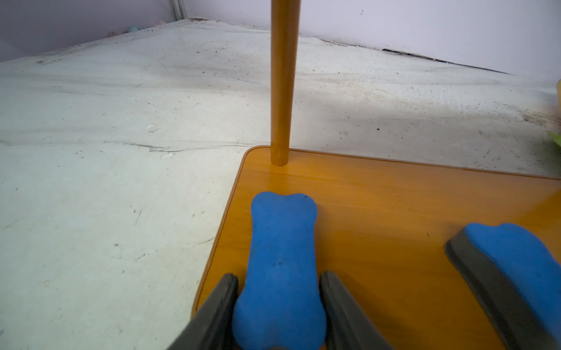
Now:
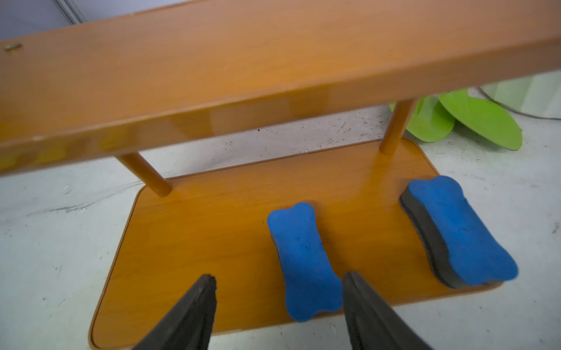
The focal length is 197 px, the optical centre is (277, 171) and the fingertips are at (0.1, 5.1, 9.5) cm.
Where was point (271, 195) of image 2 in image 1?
[428, 204]
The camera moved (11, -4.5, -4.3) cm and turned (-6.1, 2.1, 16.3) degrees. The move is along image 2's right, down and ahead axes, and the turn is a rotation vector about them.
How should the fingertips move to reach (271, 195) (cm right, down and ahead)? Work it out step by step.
Match in image 1: (428, 204)
Lens distortion: small
Corrected for the turn = (428, 204) rotated by (6.1, -2.1, -16.3) degrees = (417, 141)
Shift in x = 417 - 271 = 146 px
Pixels from centre = 417 - 277 = 140 px
Depth = (focal length · move right - pixels from centre · move ahead) / shift = (197 · 11 - 140 · (-4.3)) / 146 = (2167 - (-602)) / 146 = 2769 / 146 = 19.0 cm
Right of the camera = (x - centre x) · depth / focal length = (271 - 277) · 19.0 / 197 = -0.6 cm
Down from the camera = (y - centre y) · depth / focal length = (195 - 171) · 19.0 / 197 = 2.3 cm
Offset = (right, down, depth) - fingertips = (-0.6, 2.3, 19.0) - (0.1, 5.1, 9.5) = (-0.7, -2.8, 9.5) cm
Between the fingers? no
